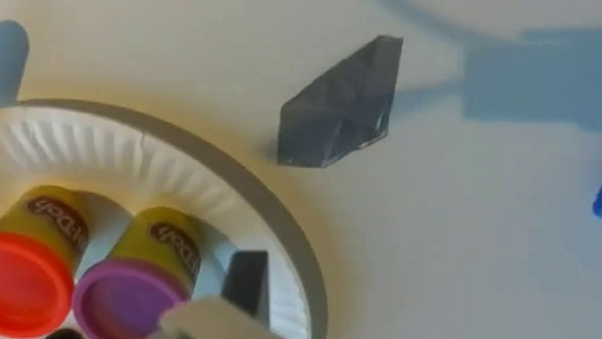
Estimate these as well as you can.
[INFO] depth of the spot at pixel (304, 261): 14 in.
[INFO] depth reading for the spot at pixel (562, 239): 14 in.
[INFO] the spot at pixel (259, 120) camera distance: 13 in.
